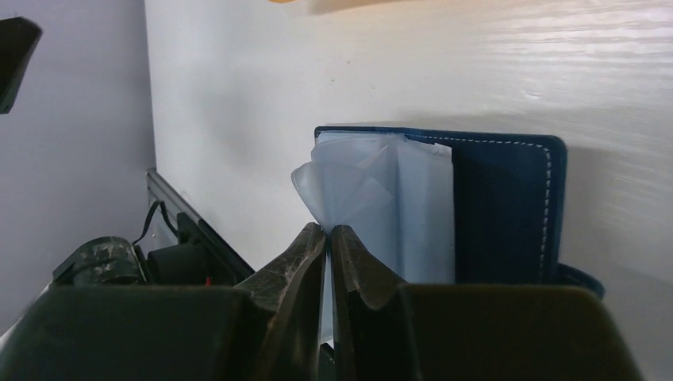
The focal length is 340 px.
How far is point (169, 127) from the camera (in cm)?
50.4
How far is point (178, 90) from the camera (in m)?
0.45
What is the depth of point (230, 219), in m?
0.38
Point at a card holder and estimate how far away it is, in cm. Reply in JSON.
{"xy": [508, 164], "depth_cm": 13.6}
